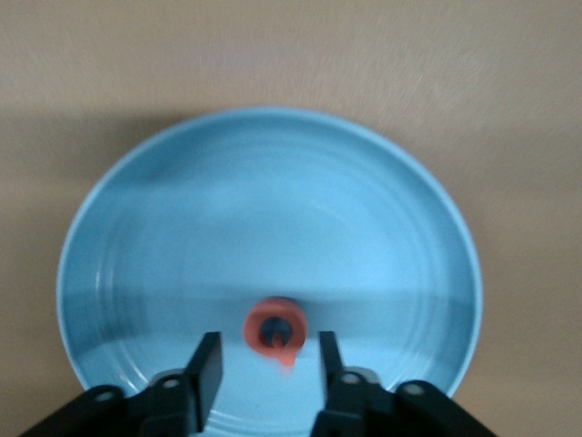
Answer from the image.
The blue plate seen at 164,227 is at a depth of 17.0cm.
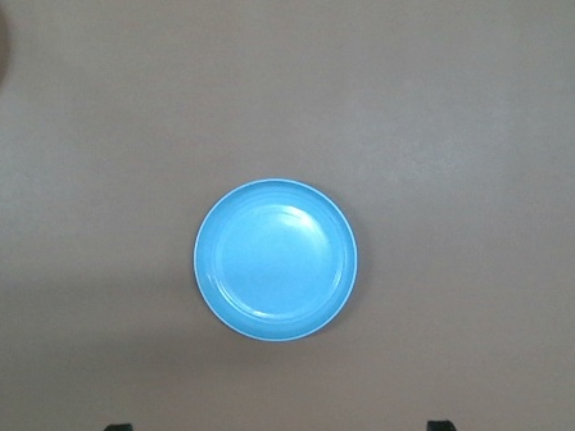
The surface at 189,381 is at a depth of 63.6cm.
